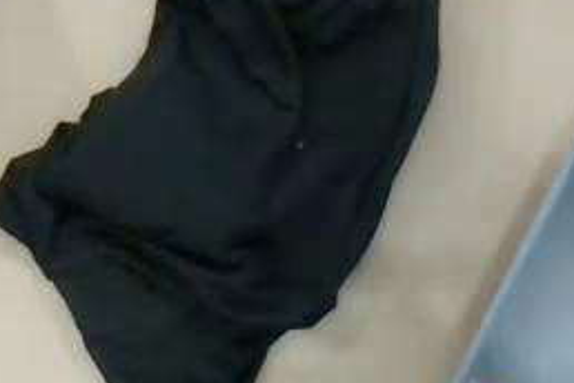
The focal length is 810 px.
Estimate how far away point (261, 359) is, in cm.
51.3
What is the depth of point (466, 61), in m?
0.52
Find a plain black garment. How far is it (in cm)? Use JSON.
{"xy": [201, 217], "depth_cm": 49.2}
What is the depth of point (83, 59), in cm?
56.5
